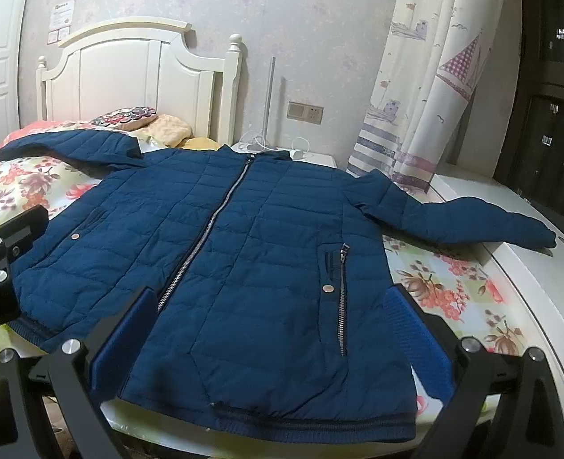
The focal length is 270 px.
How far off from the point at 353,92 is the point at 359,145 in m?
0.346

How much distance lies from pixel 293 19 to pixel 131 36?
0.870m

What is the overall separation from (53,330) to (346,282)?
32.6 cm

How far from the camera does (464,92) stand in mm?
507

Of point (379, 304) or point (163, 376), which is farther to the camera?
point (379, 304)

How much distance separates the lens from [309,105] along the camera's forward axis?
4.102 feet

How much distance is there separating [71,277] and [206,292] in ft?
0.527

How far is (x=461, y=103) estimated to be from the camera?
527 mm

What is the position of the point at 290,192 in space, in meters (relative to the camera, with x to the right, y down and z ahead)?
(0.015, -0.069, 0.507)

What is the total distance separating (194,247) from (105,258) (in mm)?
116

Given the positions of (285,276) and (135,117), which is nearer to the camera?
(285,276)

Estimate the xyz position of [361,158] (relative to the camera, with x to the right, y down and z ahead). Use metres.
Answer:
(0.324, -0.284, 1.057)

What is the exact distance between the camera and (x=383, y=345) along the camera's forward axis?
9.64 inches

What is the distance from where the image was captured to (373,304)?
0.294 meters

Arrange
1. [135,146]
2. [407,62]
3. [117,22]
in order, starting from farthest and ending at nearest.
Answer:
[117,22]
[407,62]
[135,146]

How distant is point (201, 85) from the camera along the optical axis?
3.901 feet

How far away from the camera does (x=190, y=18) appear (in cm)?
104.1

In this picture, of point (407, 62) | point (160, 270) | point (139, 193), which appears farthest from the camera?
point (407, 62)

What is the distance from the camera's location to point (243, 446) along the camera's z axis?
0.157 m

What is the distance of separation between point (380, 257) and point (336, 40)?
1170 millimetres

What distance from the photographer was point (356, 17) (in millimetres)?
990

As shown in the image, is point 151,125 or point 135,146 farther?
point 151,125

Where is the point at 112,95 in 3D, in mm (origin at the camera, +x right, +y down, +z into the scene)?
(-975, -759, 1224)
